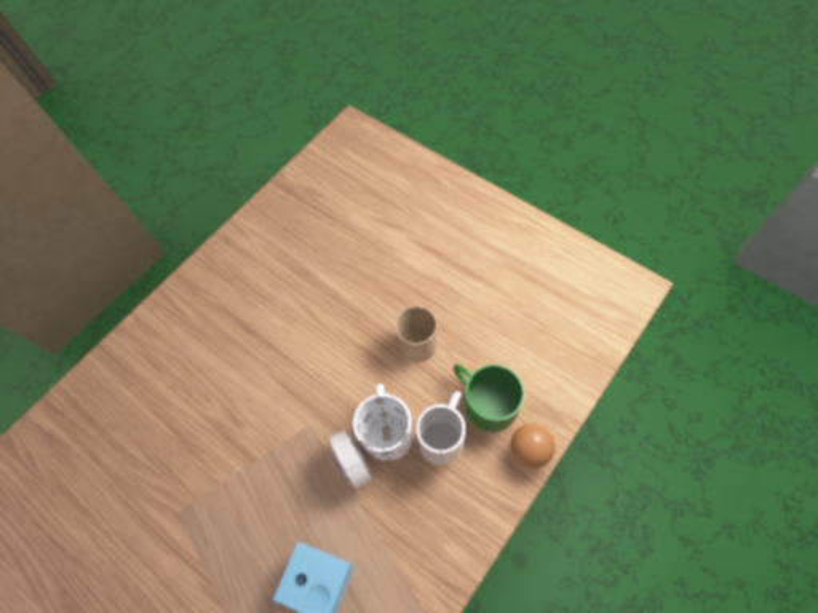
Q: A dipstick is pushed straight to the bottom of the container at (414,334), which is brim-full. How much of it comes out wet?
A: 84 mm.
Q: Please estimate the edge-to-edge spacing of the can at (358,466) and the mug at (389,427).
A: 8 mm.
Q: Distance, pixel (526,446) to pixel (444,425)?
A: 139 mm.
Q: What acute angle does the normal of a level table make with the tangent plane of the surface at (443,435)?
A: 89 deg.
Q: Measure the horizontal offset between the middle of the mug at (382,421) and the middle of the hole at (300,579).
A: 232 mm.
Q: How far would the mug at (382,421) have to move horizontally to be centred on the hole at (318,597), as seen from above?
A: 241 mm.
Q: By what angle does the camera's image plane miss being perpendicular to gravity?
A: 26 deg.
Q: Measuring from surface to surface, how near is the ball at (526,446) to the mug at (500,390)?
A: 14 mm.
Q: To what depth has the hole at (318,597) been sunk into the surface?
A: 6 mm.
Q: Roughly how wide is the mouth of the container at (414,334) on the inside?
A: 63 mm.
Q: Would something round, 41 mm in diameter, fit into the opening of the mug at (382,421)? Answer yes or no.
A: Yes.
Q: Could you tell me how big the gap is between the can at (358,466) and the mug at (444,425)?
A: 81 mm.
